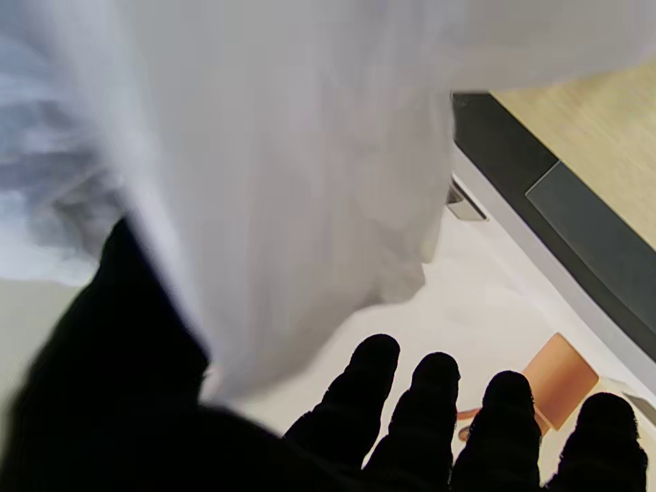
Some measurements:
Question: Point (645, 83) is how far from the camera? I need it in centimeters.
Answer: 22.5 cm from the camera.

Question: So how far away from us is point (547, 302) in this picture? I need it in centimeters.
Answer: I'd estimate 41.2 cm.

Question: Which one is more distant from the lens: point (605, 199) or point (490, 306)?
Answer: Point (490, 306), by depth.

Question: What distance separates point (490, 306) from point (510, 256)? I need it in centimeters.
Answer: 6.3 cm or so.

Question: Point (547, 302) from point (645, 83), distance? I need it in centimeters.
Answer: I'd say 25.9 cm.

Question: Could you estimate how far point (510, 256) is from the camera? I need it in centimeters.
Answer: 42.3 cm.

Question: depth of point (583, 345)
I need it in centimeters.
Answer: 40.1 cm from the camera.

